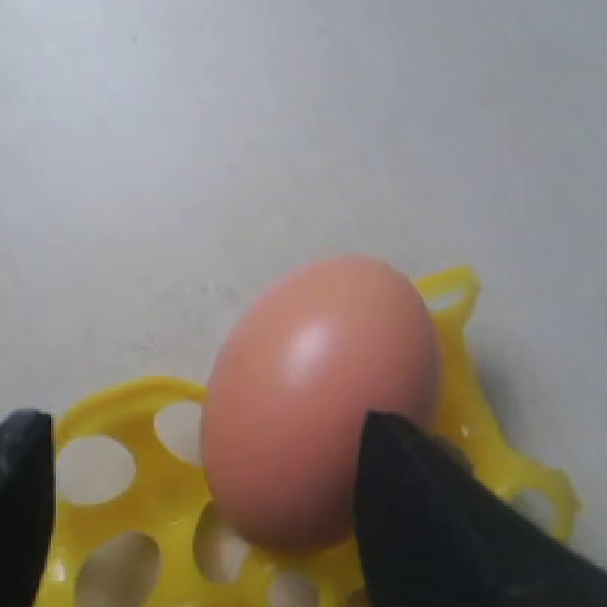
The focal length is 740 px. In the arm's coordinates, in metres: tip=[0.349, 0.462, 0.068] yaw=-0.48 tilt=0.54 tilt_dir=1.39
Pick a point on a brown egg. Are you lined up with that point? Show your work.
Brown egg: pixel (334, 346)
Spot straight below the gripper: (221, 456)
Gap right in the image ≈ 0.020 m
Gap up in the image ≈ 0.020 m
Image right, in the arm's axes = (cos(yaw), sin(yaw)) = (cos(-0.48), sin(-0.48)) = (0.887, -0.462)
Image up, in the arm's axes = (-sin(yaw), cos(yaw)) = (0.462, 0.887)
Move = gap right × image right + gap up × image up = 0.020 × (0.887, -0.462) + 0.020 × (0.462, 0.887) = (0.027, 0.009) m
New position = tip + move = (0.349, 0.462) + (0.027, 0.009) = (0.376, 0.471) m
Distance to move = √(0.027² + 0.009²) = 0.028 m
Lined up (within 0.02 m)? 0.028 ≥ 0.02, so no
